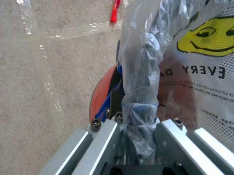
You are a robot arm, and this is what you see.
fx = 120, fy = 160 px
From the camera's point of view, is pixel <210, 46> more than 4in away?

yes

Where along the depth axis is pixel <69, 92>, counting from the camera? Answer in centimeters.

48.2

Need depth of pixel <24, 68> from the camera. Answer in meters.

0.418

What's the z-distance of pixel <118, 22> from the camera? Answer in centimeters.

69.3

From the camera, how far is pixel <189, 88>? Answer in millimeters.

199

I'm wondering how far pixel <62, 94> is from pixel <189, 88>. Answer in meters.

0.430

